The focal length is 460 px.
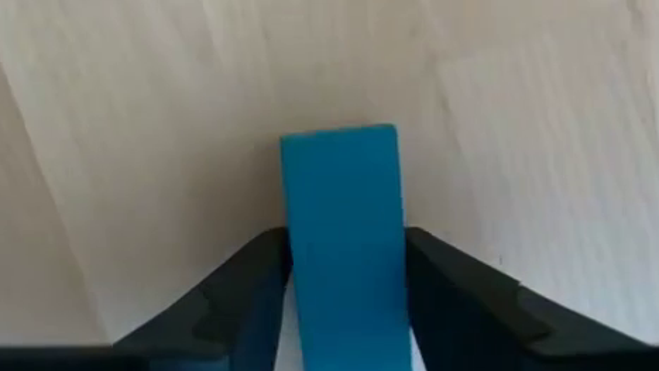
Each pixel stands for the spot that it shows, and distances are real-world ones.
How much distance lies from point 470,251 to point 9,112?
0.357 ft

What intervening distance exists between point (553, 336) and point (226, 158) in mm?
71

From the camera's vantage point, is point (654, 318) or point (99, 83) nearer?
point (99, 83)

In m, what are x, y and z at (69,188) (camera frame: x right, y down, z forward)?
(-0.058, 0.001, 0.099)

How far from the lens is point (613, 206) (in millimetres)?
113

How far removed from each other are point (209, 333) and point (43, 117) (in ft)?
0.223

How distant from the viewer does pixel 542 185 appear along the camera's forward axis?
0.111m

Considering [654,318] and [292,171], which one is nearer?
[292,171]

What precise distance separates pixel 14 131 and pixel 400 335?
9.3 cm

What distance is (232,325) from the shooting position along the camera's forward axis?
0.064 metres

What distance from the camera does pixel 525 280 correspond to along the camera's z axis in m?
0.114

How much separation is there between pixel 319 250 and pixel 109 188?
0.050 meters

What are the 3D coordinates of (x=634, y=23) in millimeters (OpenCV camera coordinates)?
(68, -36, 107)

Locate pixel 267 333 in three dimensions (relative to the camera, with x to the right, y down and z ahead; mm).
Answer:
(-12, 28, 86)

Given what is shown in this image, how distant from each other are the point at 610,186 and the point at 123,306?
0.387 ft

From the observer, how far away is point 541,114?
108mm

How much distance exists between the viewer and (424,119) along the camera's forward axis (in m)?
0.105

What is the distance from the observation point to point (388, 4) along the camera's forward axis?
0.330 feet

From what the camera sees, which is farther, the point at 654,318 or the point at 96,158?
the point at 654,318

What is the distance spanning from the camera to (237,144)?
10.2cm

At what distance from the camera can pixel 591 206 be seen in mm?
113
